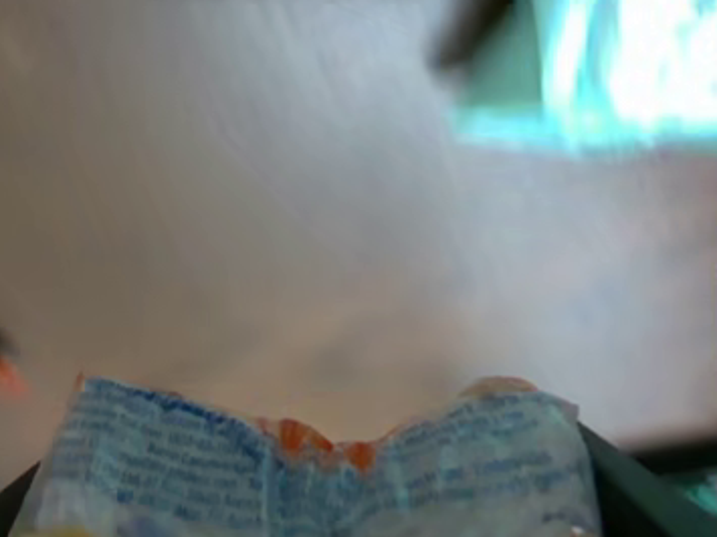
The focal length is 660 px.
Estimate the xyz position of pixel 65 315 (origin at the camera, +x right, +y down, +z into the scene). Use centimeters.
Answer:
(-10.0, 1.6, 21.7)

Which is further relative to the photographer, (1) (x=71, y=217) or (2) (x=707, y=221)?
(2) (x=707, y=221)

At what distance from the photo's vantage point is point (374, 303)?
22.5cm

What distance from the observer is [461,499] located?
0.072 metres

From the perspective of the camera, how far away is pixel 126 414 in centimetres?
7.4

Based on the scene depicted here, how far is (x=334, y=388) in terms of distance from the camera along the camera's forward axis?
27.4cm

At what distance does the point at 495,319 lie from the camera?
239 millimetres

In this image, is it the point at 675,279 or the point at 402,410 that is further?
the point at 402,410

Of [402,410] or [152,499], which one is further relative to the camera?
[402,410]

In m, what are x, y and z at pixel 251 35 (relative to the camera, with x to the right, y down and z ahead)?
(-0.023, -0.050, 0.136)

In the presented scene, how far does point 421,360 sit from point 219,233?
106mm

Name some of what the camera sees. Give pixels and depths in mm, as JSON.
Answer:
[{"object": "crumpled packet", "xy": [312, 493], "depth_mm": 76}]

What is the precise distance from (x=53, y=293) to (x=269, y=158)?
9.3 centimetres

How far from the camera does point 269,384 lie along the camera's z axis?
0.267 metres

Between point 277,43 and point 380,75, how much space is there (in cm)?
2.5

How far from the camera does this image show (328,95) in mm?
151

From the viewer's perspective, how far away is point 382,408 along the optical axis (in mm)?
292

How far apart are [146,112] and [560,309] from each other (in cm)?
15.6
